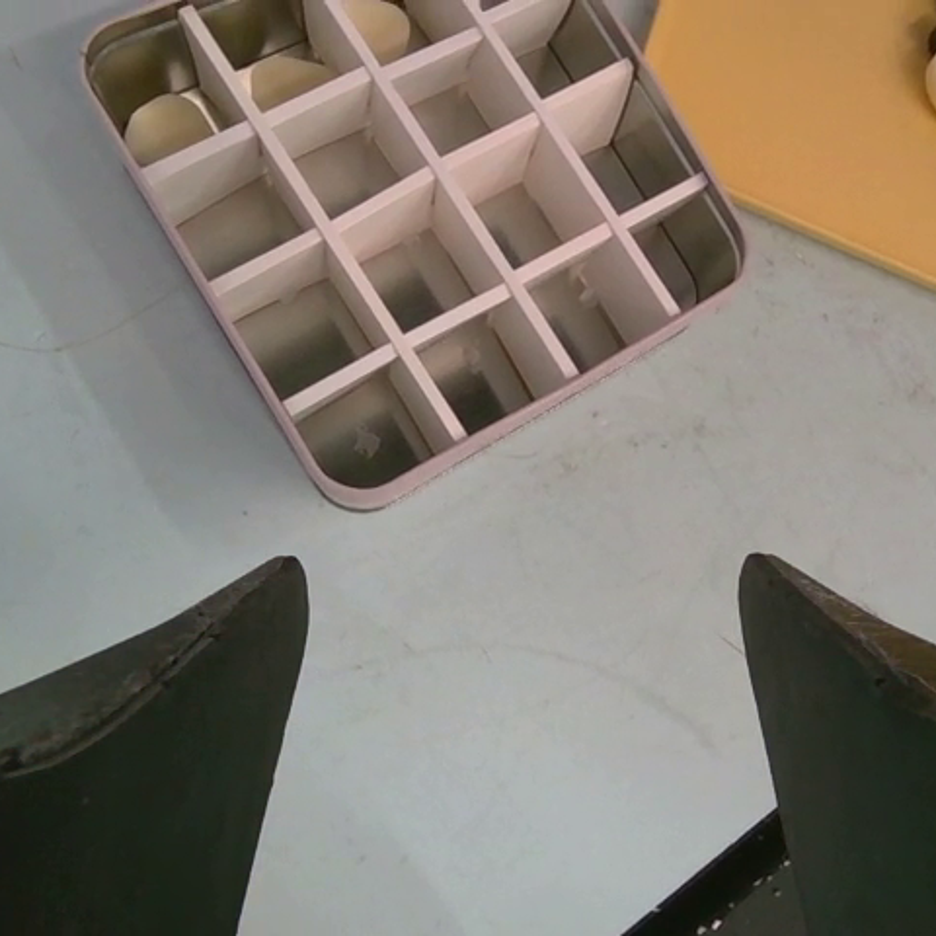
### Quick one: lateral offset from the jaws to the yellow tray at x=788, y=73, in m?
0.124 meters to the right

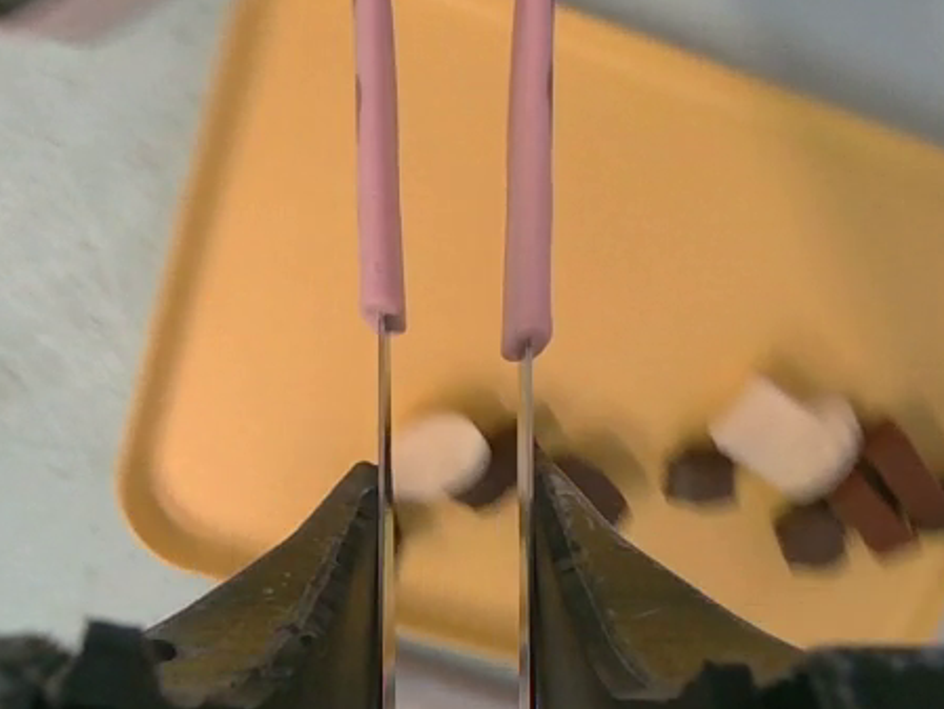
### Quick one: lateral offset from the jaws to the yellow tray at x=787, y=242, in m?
0.113 meters to the right

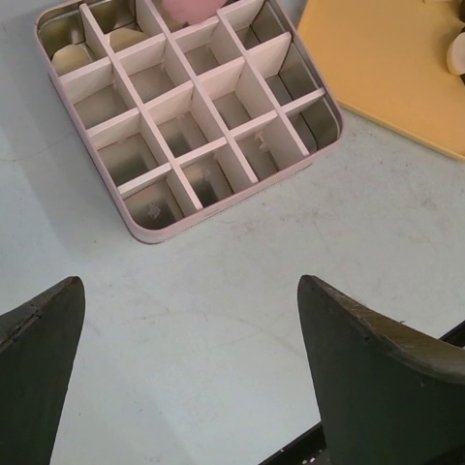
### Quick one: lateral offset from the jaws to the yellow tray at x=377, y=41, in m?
0.178 meters to the right

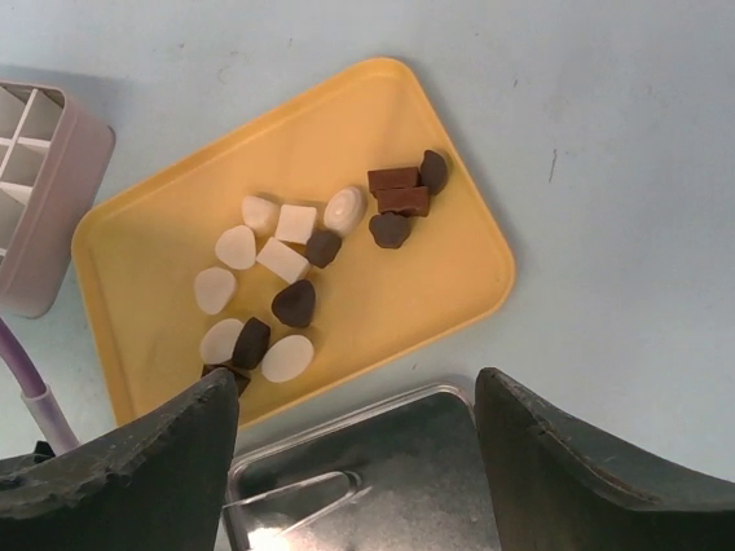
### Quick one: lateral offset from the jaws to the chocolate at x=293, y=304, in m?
0.043 meters to the left

